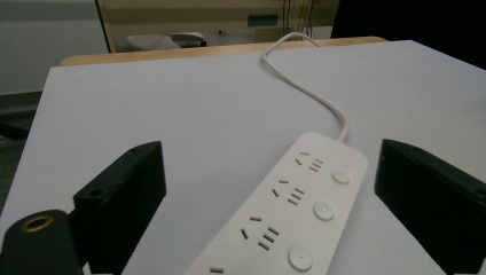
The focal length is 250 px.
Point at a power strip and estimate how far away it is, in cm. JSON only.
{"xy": [298, 206], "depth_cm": 18.1}
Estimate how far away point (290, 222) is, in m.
0.170
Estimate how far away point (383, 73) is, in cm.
46.2
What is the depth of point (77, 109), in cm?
30.1
